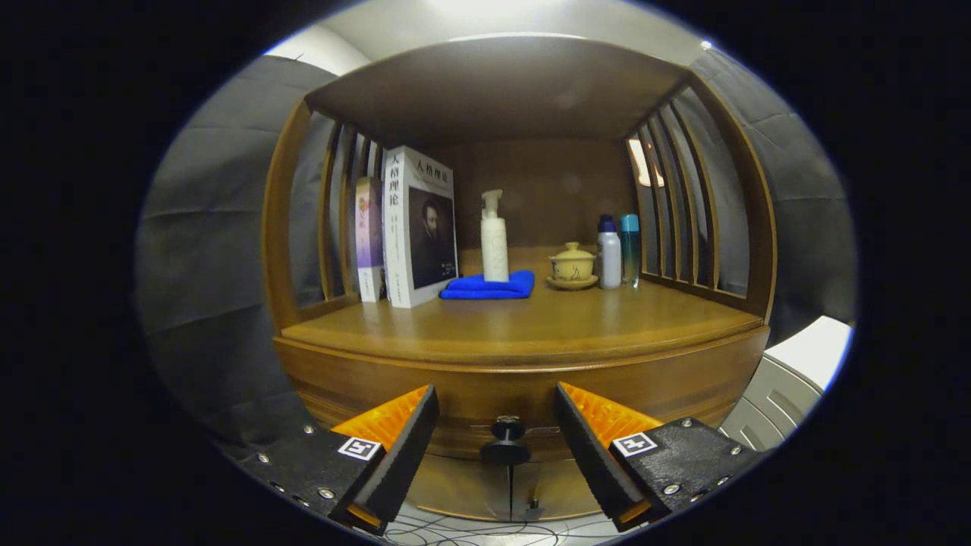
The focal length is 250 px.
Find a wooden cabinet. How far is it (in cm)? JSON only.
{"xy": [523, 379], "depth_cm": 16.3}
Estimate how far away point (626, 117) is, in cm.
31.0
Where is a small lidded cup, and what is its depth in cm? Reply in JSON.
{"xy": [572, 265], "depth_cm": 37.5}
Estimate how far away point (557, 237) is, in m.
0.499
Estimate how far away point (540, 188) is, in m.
0.486
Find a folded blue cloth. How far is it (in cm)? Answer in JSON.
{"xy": [489, 287], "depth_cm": 37.1}
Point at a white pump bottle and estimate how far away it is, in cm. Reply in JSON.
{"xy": [494, 236], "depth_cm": 40.6}
